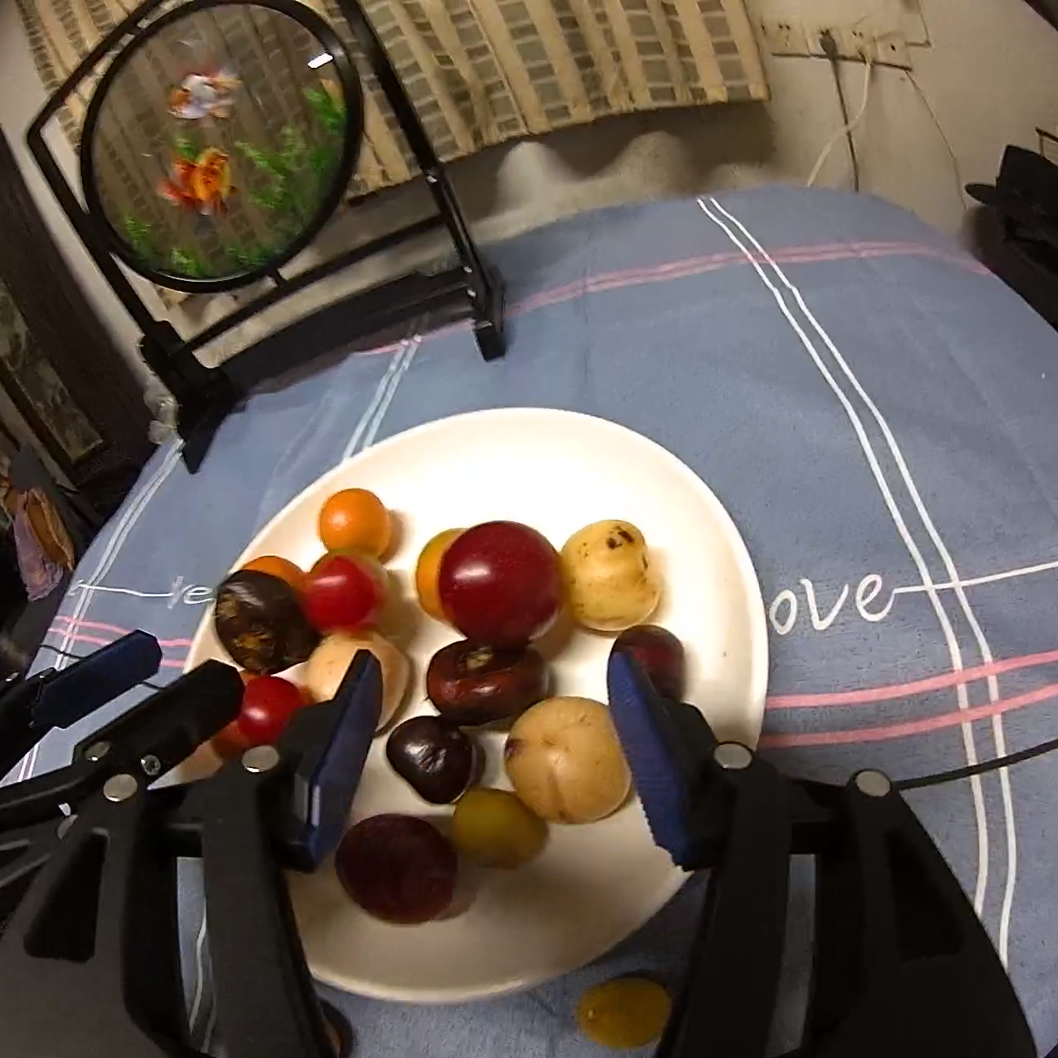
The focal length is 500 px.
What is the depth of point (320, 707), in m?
0.094
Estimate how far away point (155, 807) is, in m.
0.063
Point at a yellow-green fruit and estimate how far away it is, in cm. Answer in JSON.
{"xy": [493, 828], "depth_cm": 13.0}
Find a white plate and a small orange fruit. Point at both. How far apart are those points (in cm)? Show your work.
White plate: pixel (551, 470), depth ~ 22.9 cm
Small orange fruit: pixel (356, 521), depth ~ 23.2 cm
Offset in the image plane ~ 9.5 cm
Depth offset = 23.2 - 22.9 = 0.3 cm
Distance = sqrt(offset in the image plane**2 + depth offset**2) = sqrt(9.5**2 + 0.3**2) = 9.5 cm
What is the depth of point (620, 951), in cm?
11.2
